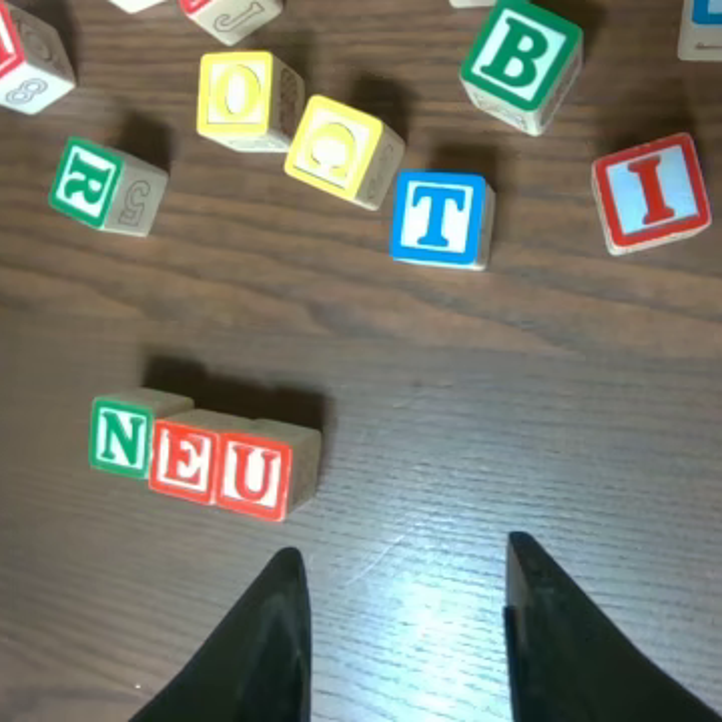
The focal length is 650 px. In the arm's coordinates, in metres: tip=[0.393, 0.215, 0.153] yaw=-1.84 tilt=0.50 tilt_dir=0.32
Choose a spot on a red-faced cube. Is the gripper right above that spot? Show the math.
Red-faced cube: pixel (269, 462)
Where the gripper would land: (511, 443)
Gap right in the picture ≈ -0.086 m
Gap up in the picture ≈ -0.007 m
Picture right, in the arm's axes = (cos(yaw), sin(yaw)) = (cos(-1.84), sin(-1.84)) = (-0.266, -0.964)
Picture up, in the arm's axes = (-sin(yaw), cos(yaw)) = (0.964, -0.266)
Move = gap right × picture right + gap up × picture up = -0.086 × (-0.266, -0.964) + (-0.007) × (0.964, -0.266) = (0.016, 0.085) m
New position = tip + move = (0.393, 0.215) + (0.016, 0.085) = (0.409, 0.300) m
Length of the move = √(0.016² + 0.085²) = 0.086 m
Lined up (within 0.02 m)? 0.086 ≥ 0.02, so no
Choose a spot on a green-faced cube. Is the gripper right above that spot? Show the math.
Green-faced cube: pixel (109, 189)
Where the gripper would land: (511, 443)
Gap right in the picture ≈ -0.154 m
Gap up in the picture ≈ 0.098 m
Picture right, in the arm's axes = (cos(yaw), sin(yaw)) = (cos(-1.84), sin(-1.84)) = (-0.266, -0.964)
Picture up, in the arm's axes = (-sin(yaw), cos(yaw)) = (0.964, -0.266)
Move = gap right × picture right + gap up × picture up = -0.154 × (-0.266, -0.964) + 0.098 × (0.964, -0.266) = (0.135, 0.122) m
New position = tip + move = (0.393, 0.215) + (0.135, 0.122) = (0.528, 0.337) m
Length of the move = √(0.135² + 0.122²) = 0.182 m
Lined up (within 0.02 m)? 0.182 ≥ 0.02, so no
